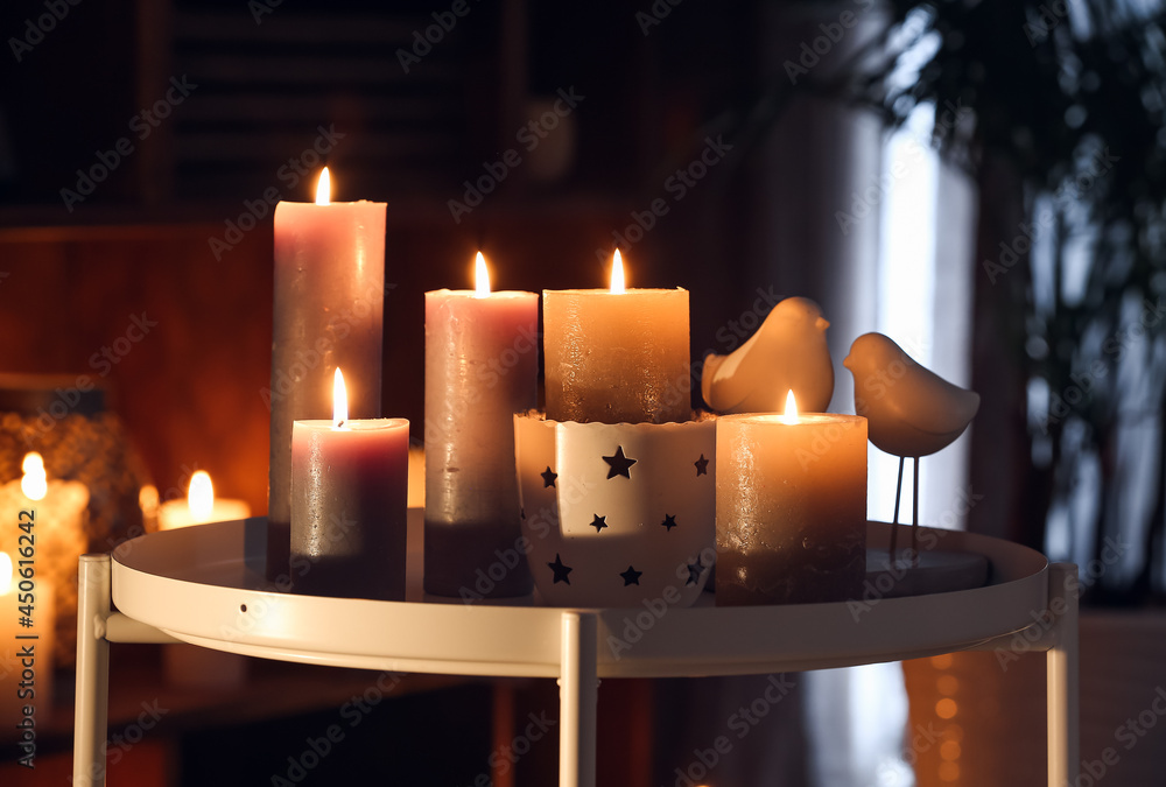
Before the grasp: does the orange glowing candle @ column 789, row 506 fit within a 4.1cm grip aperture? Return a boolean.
False
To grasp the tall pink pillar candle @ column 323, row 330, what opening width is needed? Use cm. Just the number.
5.7
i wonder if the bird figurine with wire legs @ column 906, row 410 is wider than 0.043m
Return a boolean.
True
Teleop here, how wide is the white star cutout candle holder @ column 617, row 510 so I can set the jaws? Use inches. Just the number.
3.9
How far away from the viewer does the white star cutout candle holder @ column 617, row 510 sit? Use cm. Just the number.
91.4
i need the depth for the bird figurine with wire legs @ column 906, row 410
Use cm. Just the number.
99.6
